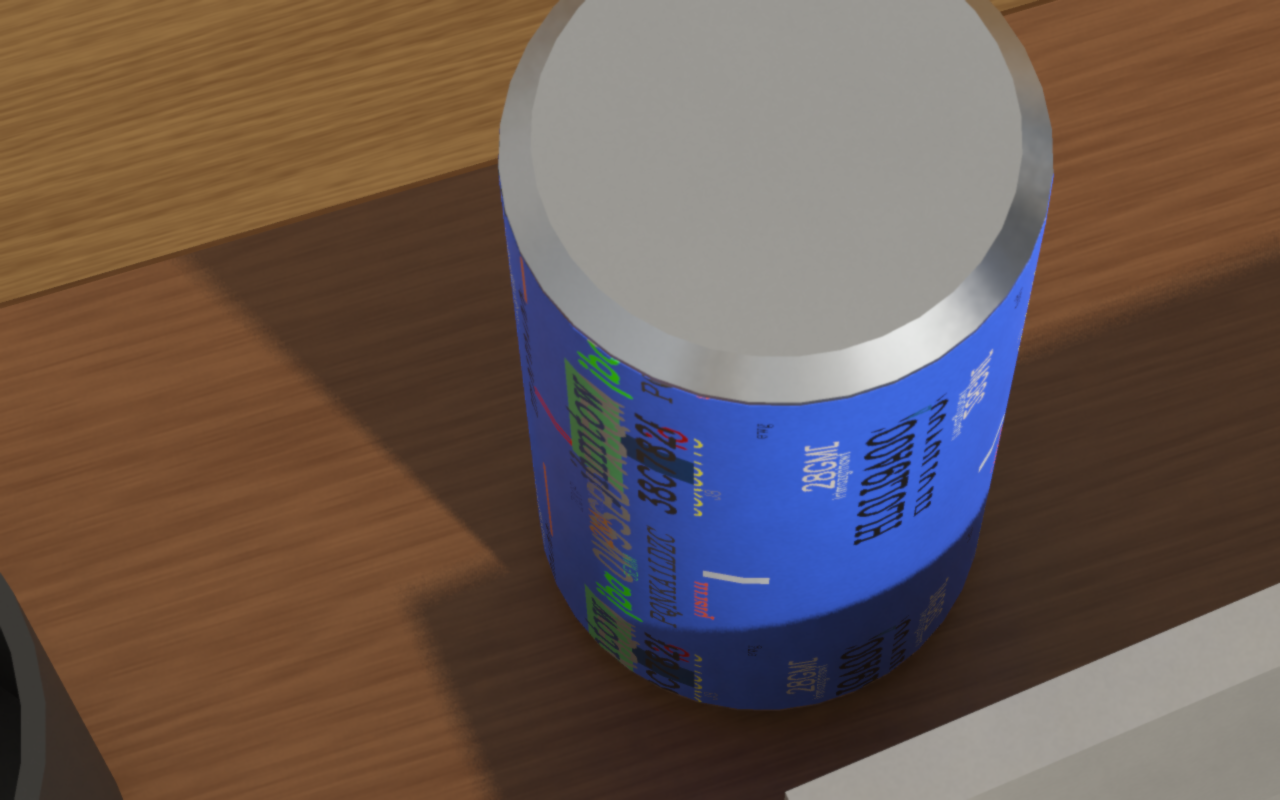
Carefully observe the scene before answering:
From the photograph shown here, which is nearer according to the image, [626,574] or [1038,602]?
[626,574]

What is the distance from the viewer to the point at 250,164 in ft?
5.171

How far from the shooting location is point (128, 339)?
524 millimetres

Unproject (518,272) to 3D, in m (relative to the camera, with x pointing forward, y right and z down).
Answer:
(0.407, -0.015, -0.015)

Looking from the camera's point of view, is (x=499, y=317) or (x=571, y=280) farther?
(x=499, y=317)

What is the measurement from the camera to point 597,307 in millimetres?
392

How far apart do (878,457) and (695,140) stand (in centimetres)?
4.5

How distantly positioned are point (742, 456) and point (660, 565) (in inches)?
1.82

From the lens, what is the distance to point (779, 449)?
0.402m

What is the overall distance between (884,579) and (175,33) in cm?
119.4

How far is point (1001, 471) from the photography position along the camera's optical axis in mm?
513

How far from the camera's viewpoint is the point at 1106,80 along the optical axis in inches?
21.21

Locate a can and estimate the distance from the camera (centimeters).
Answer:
[769,323], 38.9 centimeters

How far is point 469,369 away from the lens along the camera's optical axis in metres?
0.521

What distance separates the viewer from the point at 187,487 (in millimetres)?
514

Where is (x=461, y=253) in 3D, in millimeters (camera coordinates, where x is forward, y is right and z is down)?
(529, -28, -23)

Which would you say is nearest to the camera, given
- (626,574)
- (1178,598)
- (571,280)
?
(571,280)

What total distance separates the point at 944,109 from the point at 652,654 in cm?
11.5
